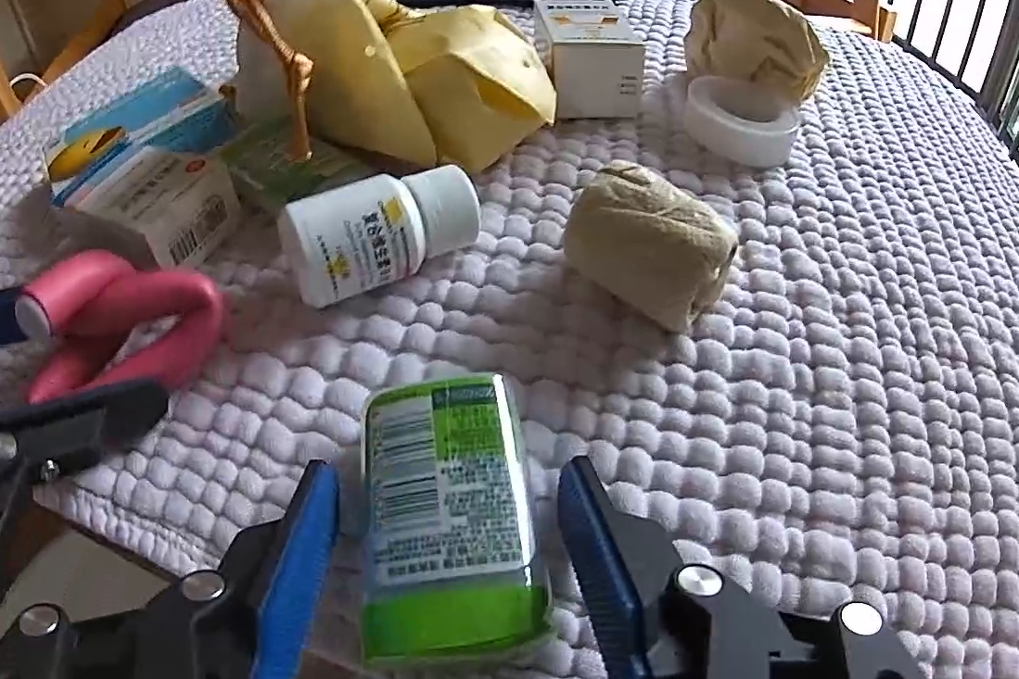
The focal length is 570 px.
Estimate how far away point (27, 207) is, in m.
0.233
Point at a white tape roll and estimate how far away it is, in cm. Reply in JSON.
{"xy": [744, 116], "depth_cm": 19.5}
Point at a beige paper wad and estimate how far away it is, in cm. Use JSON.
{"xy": [651, 241], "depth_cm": 13.4}
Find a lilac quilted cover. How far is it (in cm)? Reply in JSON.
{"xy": [850, 366], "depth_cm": 13.6}
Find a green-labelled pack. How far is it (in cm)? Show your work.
Location: (447, 514)
Edges: (365, 525), (529, 510)
Size in the image = √((529 - 365)² + (525 - 510)²) = 165 px
Actual size ≈ 3.2 cm
Distance from the camera = focal length · actual size / size in the image = 570 · 3.2 / 165 = 11.1 cm
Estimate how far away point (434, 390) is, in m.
0.122
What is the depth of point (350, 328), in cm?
16.0
